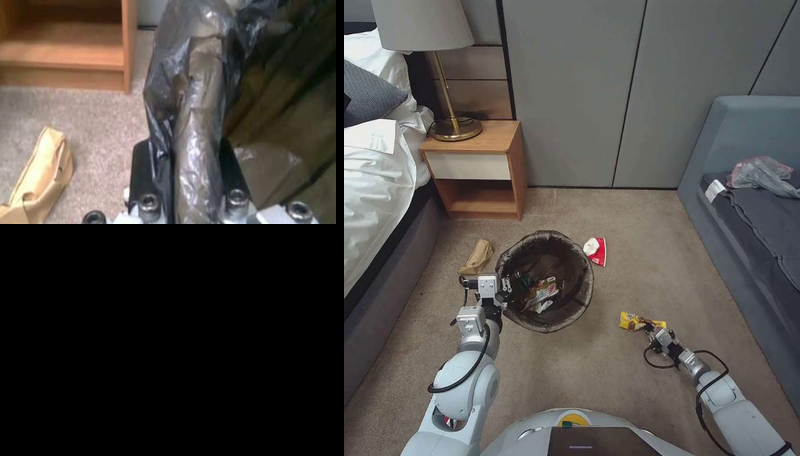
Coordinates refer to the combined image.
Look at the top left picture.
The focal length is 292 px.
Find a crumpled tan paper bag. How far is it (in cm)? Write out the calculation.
Pixel: (33, 184)
Endpoints: (19, 177), (56, 201)
Apparent size = √((56 - 19)² + (201 - 177)²) = 44 px
Real size ≈ 7.7 cm
Distance from the camera = focal length × real size / apparent size = 292 × 7.7 / 44 = 51.1 cm
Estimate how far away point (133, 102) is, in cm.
76.4
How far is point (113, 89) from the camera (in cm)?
79.8
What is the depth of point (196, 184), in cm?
10.3
